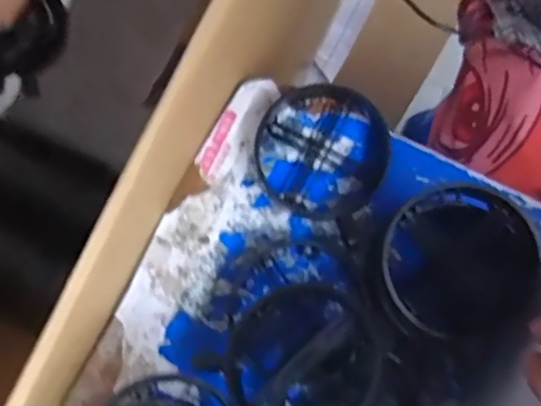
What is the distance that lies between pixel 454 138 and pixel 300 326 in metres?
0.221

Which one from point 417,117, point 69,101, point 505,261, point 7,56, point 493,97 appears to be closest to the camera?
point 505,261

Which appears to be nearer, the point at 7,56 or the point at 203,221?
the point at 203,221

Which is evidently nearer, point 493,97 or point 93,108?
point 493,97

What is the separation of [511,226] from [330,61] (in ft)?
1.532

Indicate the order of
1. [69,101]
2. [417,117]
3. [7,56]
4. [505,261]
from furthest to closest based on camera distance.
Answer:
[417,117] > [69,101] > [7,56] > [505,261]

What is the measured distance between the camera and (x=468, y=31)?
21.13 inches

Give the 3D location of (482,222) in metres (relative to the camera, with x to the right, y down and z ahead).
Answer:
(0.139, 0.013, 0.387)

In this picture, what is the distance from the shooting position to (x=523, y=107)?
487mm

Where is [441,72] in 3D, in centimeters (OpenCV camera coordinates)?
(33.8, -25.7, 117.6)

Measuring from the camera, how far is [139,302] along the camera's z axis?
443 mm

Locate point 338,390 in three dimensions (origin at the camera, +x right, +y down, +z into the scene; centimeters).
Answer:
(4.7, 12.8, 40.3)

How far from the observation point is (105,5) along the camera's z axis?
88.3cm

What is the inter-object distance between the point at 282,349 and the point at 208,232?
0.338 feet

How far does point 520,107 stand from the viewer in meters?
0.489

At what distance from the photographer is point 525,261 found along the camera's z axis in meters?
0.370

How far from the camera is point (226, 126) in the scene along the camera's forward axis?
0.466 metres

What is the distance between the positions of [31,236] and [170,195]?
0.349 meters

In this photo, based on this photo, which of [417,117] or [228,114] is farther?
[417,117]

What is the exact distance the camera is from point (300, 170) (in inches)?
17.98

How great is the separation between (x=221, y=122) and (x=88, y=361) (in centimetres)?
20.5

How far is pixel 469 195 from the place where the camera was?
0.395m

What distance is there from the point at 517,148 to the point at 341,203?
0.157 meters
